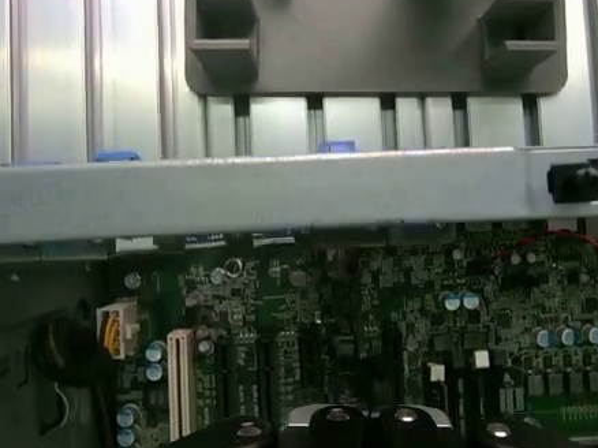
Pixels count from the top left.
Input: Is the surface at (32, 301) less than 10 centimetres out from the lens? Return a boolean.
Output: False
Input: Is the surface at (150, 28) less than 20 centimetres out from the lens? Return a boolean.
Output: False
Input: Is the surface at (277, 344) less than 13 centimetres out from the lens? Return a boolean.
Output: False
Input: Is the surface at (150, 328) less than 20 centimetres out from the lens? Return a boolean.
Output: False
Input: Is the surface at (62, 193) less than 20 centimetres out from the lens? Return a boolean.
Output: True
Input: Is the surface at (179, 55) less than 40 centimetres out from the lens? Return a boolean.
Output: True
